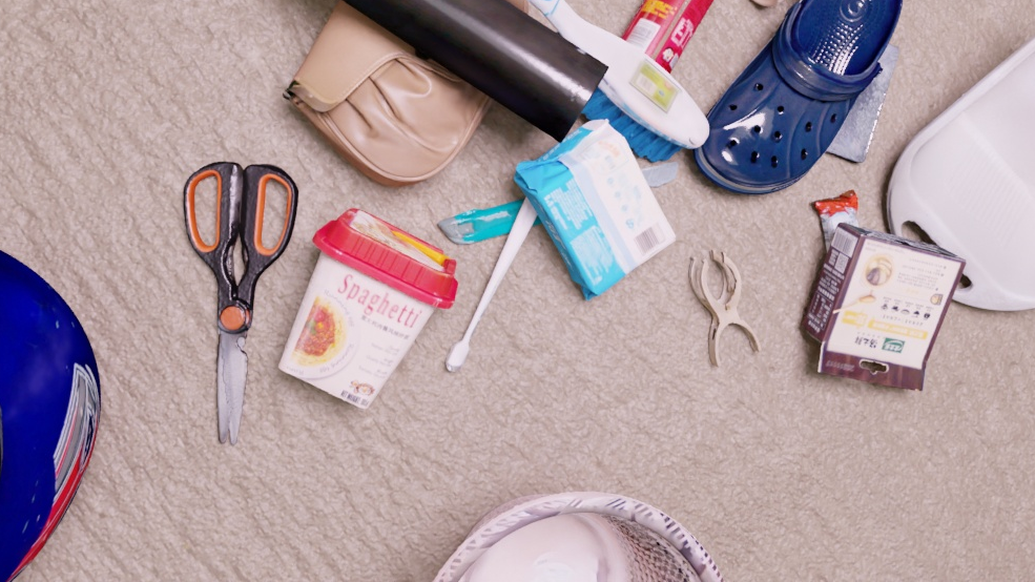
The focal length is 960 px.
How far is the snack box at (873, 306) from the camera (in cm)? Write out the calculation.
Edge pixels: (902, 237), (853, 378)
Physical size ≈ 13.3 cm
Size in the image = √((902 − 853)² + (378 − 237)²) = 149 px
Depth = focal length × physical size / size in the image = 960 × 13.3 / 149 = 85.7 cm
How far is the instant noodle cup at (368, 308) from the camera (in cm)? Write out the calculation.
Edge pixels: (403, 230), (322, 390)
Physical size ≈ 14.2 cm
Size in the image = √((403 − 322)² + (390 − 230)²) = 179 px
Depth = focal length × physical size / size in the image = 960 × 14.2 / 179 = 76.2 cm
